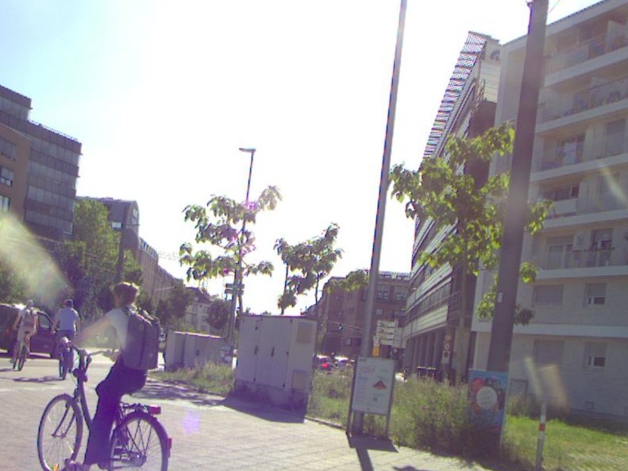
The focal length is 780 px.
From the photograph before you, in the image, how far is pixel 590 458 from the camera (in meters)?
14.2

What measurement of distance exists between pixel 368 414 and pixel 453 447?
1.59m

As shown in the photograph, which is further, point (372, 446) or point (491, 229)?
point (491, 229)

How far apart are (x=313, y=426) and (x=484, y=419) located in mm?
2958

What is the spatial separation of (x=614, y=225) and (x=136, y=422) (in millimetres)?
41295

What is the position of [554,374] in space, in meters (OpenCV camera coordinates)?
(13.27, 7.57, 45.73)

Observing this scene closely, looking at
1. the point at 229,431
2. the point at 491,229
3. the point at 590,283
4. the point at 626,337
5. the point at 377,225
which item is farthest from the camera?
the point at 590,283

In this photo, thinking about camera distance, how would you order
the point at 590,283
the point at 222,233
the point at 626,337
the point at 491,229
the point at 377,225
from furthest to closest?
the point at 590,283 → the point at 626,337 → the point at 222,233 → the point at 491,229 → the point at 377,225

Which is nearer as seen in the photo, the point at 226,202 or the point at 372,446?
the point at 372,446

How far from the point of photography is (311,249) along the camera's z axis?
108 ft

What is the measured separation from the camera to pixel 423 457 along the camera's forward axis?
11.0m

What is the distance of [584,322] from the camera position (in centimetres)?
4399

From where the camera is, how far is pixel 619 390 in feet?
137

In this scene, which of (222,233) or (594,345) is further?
(594,345)

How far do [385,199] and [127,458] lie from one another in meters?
8.28

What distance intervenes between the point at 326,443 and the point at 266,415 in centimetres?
339

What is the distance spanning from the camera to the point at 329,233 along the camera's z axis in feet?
105

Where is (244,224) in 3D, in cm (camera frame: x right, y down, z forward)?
(-218, -32, 2413)

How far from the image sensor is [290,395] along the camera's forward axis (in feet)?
53.5

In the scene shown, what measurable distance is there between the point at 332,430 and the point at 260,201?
1259cm

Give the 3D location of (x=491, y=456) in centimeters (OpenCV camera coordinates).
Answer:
(259, 314, 1176)

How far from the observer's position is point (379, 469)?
30.6 ft

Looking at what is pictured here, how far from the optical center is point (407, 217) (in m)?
15.8
